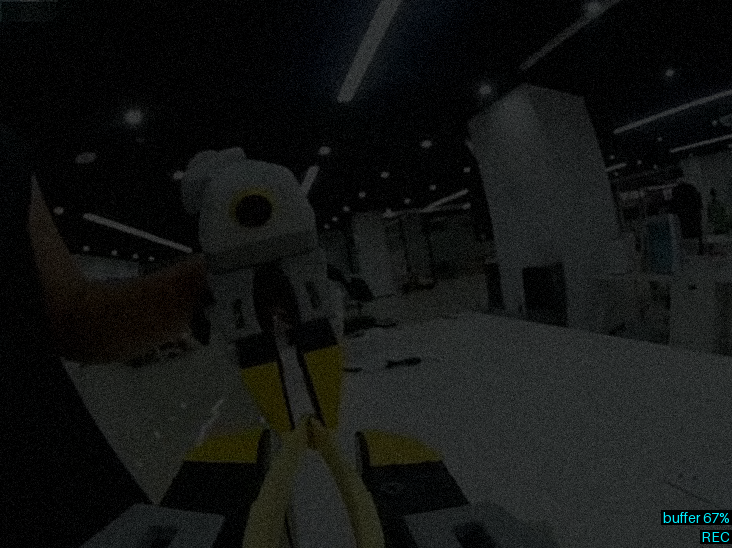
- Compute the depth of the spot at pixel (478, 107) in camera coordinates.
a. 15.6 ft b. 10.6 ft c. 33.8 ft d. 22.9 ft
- b
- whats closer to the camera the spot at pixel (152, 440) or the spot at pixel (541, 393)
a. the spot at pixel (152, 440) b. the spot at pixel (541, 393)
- b
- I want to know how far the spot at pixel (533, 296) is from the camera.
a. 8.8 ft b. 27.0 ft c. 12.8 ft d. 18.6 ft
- a
